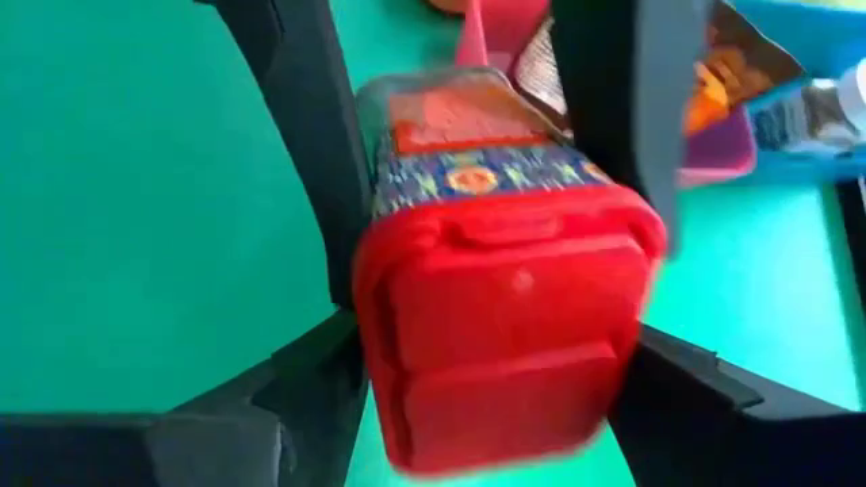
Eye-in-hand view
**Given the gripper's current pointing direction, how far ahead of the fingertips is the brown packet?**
15.9 cm

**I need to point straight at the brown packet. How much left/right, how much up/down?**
right: 15.5 cm / up: 6.5 cm

